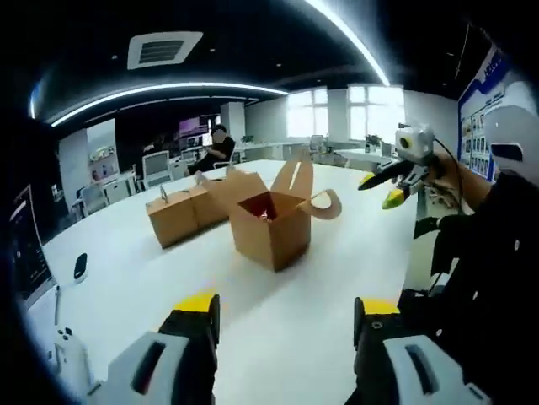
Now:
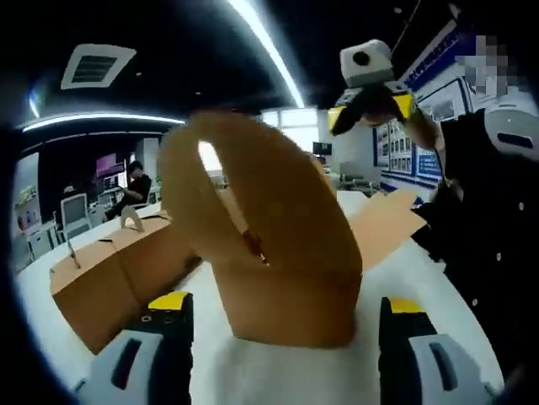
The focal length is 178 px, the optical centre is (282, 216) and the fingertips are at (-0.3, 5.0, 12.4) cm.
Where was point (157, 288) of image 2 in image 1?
[210, 221]
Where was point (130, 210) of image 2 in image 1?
[202, 175]
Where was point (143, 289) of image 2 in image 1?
[202, 219]
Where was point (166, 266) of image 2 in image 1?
[217, 210]
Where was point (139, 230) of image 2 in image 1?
[206, 188]
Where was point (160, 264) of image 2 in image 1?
[215, 208]
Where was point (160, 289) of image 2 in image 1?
[212, 221]
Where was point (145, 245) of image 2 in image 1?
[208, 196]
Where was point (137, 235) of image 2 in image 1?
[204, 190]
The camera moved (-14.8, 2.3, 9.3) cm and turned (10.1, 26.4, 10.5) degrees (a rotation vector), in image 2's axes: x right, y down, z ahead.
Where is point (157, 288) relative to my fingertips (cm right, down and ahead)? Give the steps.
Match in image 1: (210, 221)
Lens distortion: too large to triangulate
Depth ≈ 16.6 cm
Right of the camera ≈ -15.5 cm
Down from the camera ≈ 8.9 cm
From the fingertips = (right, down, depth) - fingertips = (-15.5, 8.9, 16.6) - (-0.3, 5.0, 12.4) = (-15.2, 3.9, 4.2) cm
Would closing now pinch that exact spot? no
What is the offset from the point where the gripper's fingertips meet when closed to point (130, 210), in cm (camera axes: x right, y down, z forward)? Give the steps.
Match in image 1: (202, 175)
Lens distortion: too large to triangulate
Depth ≈ 16.6 cm
Right of the camera ≈ -19.6 cm
Down from the camera ≈ -0.8 cm
From the fingertips = (right, down, depth) - fingertips = (-19.6, -0.8, 16.6) - (-0.3, 5.0, 12.4) = (-19.3, -5.8, 4.2) cm
Would closing now pinch that exact spot? no
